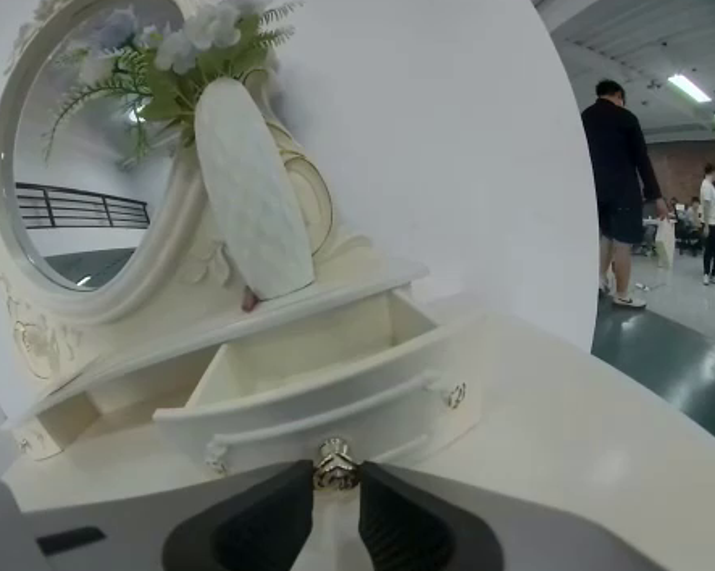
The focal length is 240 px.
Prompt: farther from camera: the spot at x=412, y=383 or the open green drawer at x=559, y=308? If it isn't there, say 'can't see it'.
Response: can't see it

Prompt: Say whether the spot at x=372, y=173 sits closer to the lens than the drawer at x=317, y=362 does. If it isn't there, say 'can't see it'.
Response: Nope

